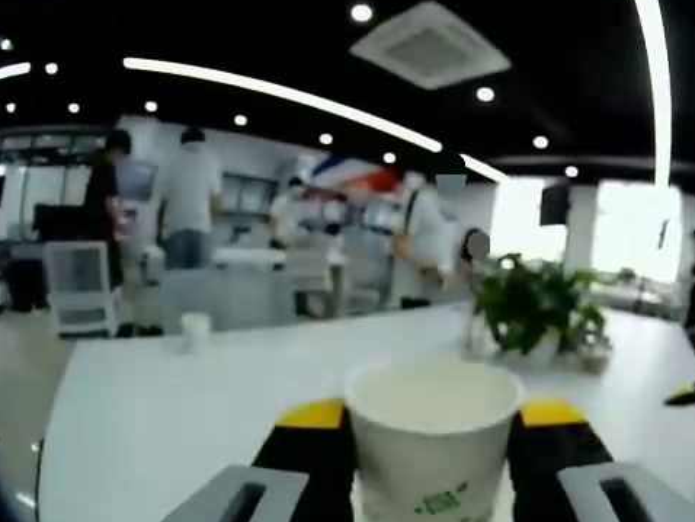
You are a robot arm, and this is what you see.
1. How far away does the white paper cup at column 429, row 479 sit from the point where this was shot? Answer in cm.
7.1
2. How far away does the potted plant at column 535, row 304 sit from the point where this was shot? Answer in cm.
59.8
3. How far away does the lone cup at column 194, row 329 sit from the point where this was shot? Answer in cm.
66.6
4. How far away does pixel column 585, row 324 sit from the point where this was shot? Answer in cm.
62.9
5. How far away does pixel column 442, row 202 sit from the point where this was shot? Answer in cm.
154.5
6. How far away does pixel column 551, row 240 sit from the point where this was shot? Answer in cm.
483.9
